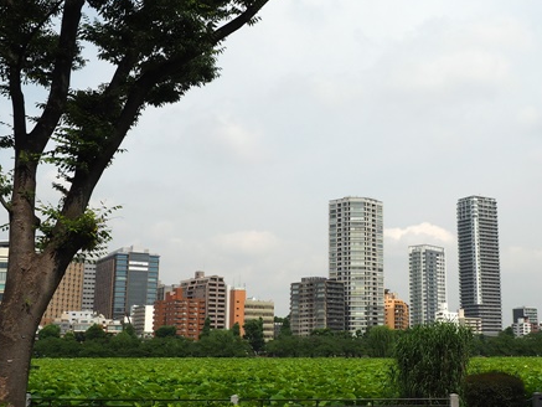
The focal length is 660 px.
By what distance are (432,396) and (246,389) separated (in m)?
7.38

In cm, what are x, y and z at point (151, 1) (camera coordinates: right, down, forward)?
(-183, -314, 1046)

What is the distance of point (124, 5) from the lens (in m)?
11.0

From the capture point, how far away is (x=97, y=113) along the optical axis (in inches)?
419

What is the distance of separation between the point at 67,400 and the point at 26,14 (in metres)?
13.5

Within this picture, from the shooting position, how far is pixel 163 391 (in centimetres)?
2349

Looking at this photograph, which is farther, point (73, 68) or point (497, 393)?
point (497, 393)

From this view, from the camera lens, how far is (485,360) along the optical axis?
221ft

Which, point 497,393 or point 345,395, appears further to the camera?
point 345,395

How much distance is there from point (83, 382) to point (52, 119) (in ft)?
63.8

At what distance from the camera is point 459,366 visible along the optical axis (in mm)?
18664

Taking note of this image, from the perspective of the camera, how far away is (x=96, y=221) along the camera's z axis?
376 inches

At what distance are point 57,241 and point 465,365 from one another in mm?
13324

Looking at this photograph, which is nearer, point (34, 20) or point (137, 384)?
point (34, 20)

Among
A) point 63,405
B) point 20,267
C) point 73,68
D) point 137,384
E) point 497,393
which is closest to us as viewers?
point 20,267

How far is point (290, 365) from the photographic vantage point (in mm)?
59063

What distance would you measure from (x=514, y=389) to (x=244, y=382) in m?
11.5

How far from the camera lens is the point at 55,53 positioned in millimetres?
10632

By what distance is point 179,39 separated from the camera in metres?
10.7

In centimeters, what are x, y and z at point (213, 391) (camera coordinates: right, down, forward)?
(-188, 636, 2265)

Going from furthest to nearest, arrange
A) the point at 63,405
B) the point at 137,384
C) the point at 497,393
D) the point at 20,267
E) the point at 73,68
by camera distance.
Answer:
the point at 137,384 > the point at 63,405 > the point at 497,393 > the point at 73,68 > the point at 20,267

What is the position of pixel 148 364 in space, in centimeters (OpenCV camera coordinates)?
(-1220, 1621, 6827)

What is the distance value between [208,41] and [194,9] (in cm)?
69
